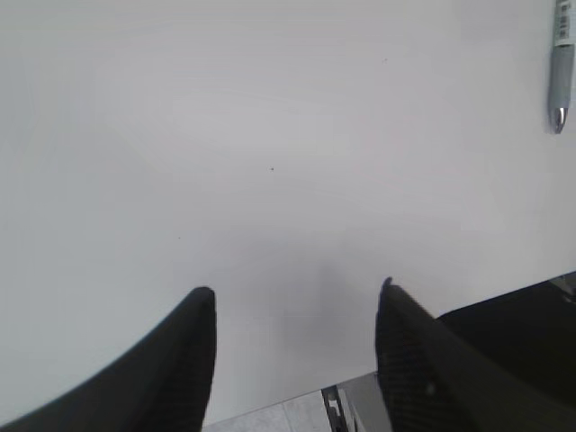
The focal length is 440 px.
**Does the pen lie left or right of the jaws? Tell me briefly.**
right

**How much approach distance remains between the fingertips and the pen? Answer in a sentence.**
The pen is 20.4 cm ahead.

